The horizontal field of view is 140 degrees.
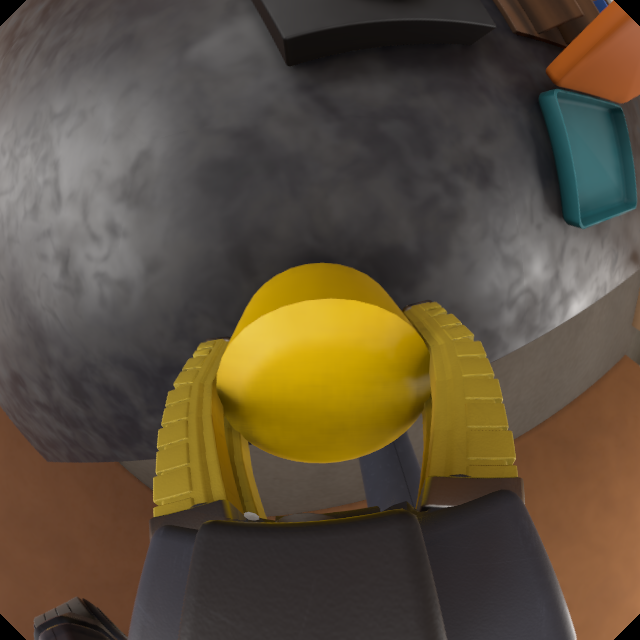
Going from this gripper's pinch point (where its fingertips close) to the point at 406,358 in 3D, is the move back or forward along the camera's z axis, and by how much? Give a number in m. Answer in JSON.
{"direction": "back", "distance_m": 0.052}

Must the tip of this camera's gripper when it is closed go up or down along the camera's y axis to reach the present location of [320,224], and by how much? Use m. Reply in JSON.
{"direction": "up", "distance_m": 0.078}

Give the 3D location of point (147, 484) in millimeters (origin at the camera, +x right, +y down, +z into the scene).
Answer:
(-1515, 1445, 1625)

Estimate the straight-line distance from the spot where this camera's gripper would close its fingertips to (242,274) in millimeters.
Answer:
74

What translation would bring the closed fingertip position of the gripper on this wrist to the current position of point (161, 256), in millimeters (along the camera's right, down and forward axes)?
(-110, -63, 7)

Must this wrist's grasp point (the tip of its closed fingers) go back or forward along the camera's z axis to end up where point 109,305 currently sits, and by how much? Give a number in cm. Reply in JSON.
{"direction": "forward", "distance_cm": 1.9}

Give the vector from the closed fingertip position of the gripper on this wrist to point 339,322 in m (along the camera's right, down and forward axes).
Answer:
(0.005, -0.019, -0.058)

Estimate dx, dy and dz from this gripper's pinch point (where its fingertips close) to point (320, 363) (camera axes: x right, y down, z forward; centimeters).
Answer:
(-0.1, -0.5, -5.6)

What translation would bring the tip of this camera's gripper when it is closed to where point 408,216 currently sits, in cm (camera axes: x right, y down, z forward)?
(5.5, -8.6, 0.6)

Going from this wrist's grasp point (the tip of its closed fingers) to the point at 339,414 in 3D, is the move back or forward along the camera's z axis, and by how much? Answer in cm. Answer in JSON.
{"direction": "back", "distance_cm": 4.6}

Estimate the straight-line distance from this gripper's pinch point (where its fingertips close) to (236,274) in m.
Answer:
0.08

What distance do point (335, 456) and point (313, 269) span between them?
9.1cm

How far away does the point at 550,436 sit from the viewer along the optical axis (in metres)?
1.39

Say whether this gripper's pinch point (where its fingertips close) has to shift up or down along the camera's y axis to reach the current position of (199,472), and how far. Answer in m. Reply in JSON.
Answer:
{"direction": "down", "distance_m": 0.024}

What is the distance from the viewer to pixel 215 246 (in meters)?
0.15

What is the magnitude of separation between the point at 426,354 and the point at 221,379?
83 millimetres

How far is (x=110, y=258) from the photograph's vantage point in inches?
5.85

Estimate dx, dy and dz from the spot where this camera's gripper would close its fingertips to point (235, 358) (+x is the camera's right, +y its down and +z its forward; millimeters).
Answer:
(-33, -6, -52)

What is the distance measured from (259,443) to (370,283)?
0.09m

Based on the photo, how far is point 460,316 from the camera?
0.606 ft
